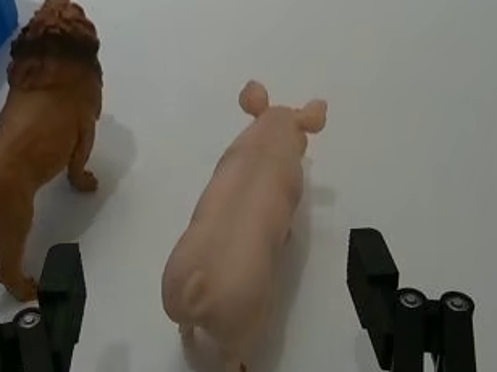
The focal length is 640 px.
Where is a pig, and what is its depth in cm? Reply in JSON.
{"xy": [220, 277], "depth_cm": 16.8}
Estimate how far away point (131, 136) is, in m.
0.270
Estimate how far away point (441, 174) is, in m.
0.248
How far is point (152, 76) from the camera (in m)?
0.296
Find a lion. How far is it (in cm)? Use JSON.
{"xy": [44, 132], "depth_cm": 20.6}
